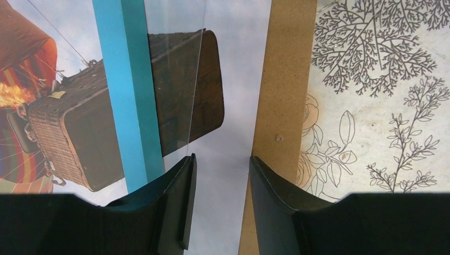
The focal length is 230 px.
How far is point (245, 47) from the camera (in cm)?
13.3
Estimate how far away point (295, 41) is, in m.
0.125
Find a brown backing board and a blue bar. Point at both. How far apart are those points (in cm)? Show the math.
Brown backing board: at (293, 13), depth ≈ 12.0 cm
Blue bar: at (119, 13), depth ≈ 12.8 cm
Difference in the image plane ≈ 9.6 cm
Depth difference = 12.8 - 12.0 = 0.8 cm
Total distance = sqrt(difference in the image plane^2 + depth difference^2) = sqrt(9.6^2 + 0.8^2) = 9.6 cm
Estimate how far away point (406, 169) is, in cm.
13.1
